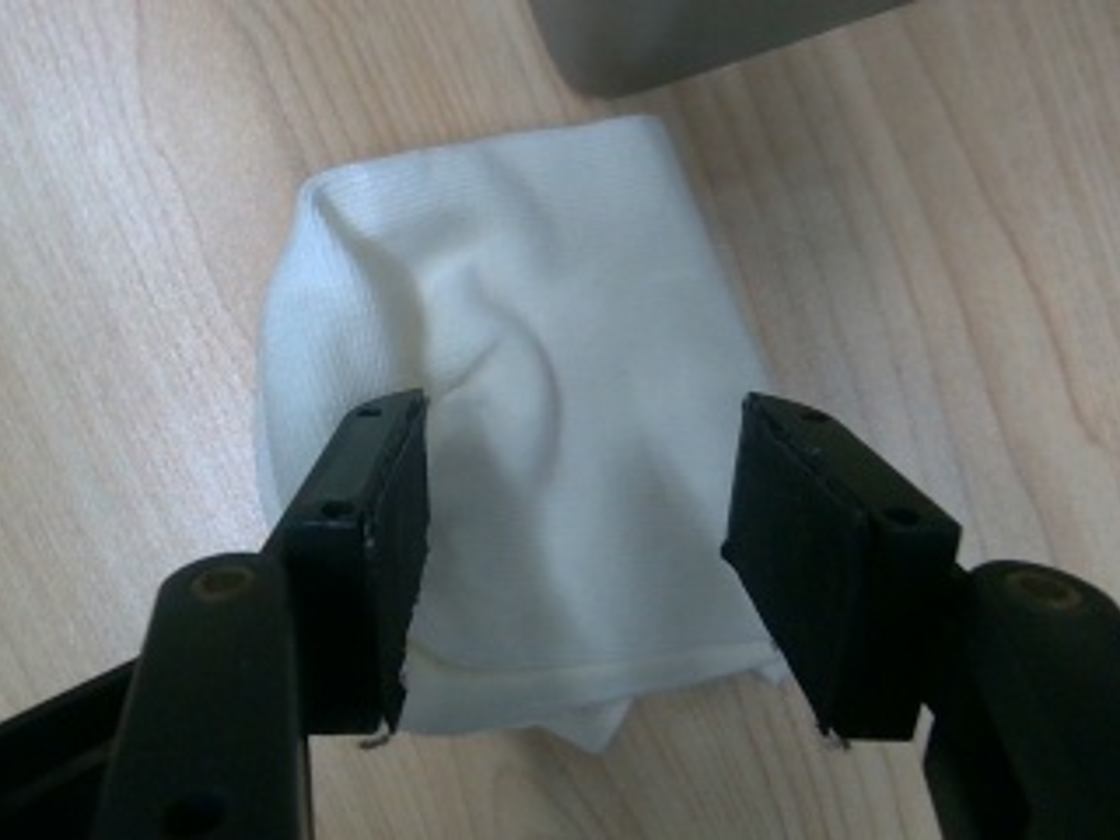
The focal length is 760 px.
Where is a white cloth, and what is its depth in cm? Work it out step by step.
Position in the image: (498, 278)
Edges: (470, 145), (556, 730)
Apparent span = √((556 − 470)² + (730 − 145)²) = 591 px
Real span ≈ 8.7 cm
Depth = focal length × real span ÷ apparent span = 760 × 8.7 ÷ 591 = 11.2 cm
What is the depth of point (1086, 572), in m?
0.149
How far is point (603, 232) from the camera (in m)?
0.110
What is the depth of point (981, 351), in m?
0.143
